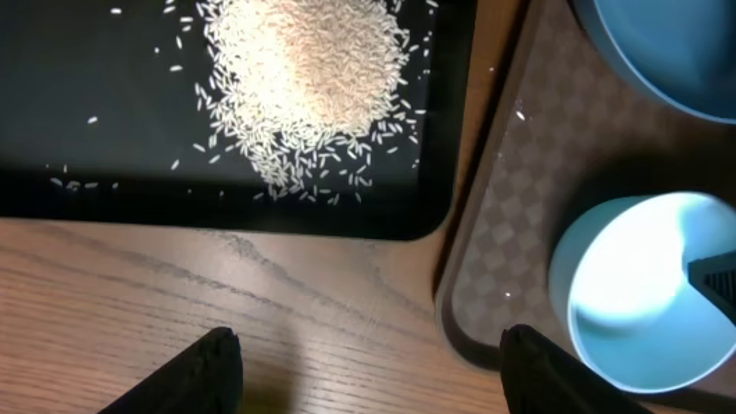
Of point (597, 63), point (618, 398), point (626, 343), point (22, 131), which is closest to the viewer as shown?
point (618, 398)

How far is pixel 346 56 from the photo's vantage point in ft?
0.82

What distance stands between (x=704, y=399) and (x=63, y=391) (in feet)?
1.43

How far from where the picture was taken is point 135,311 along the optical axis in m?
0.27

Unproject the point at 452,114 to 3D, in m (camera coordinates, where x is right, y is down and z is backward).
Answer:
(0.046, -0.051, -0.248)

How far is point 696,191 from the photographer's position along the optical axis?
0.975 feet

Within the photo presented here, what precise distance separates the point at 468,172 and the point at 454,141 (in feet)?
0.12

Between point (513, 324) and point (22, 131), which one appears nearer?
point (22, 131)

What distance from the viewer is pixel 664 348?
294 mm

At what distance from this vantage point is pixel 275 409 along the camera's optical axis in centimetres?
29.8

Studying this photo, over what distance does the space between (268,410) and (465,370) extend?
0.438 feet

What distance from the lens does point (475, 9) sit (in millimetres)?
227

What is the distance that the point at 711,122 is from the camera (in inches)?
11.34

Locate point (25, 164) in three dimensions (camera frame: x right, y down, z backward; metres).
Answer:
(-0.188, -0.023, -0.244)

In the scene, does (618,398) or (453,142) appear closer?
(618,398)

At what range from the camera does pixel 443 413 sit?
314 mm

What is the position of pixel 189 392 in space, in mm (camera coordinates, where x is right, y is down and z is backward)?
(-28, 29, -72)

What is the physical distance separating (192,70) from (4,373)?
0.21 metres

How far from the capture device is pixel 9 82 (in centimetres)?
23.5

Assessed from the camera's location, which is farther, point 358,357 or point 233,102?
point 358,357

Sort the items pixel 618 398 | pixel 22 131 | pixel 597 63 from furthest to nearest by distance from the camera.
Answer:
pixel 597 63 > pixel 22 131 > pixel 618 398

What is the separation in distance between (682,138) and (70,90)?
1.207ft

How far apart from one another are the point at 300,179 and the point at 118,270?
120mm
